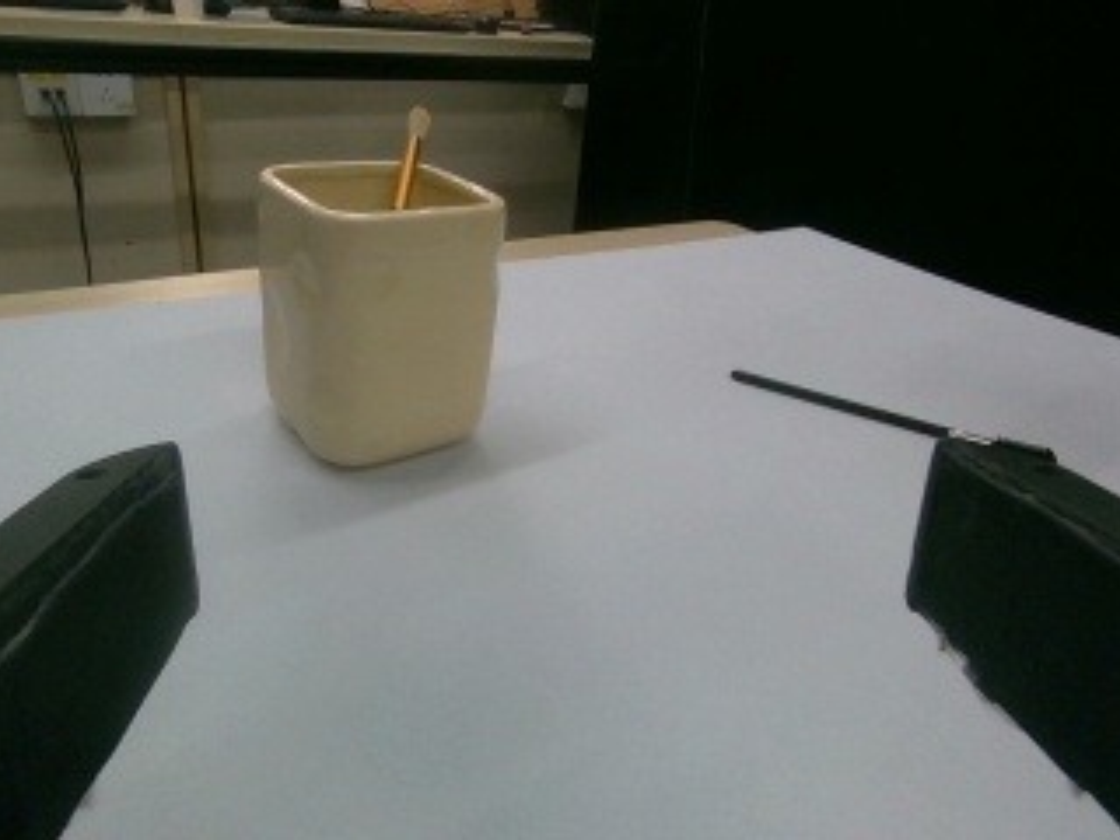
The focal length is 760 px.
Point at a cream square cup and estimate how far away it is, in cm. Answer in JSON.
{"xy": [376, 271], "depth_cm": 27.3}
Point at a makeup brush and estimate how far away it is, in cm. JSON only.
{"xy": [418, 113], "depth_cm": 33.7}
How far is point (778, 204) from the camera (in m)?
1.374
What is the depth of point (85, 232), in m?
1.368
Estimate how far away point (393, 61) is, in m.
1.173
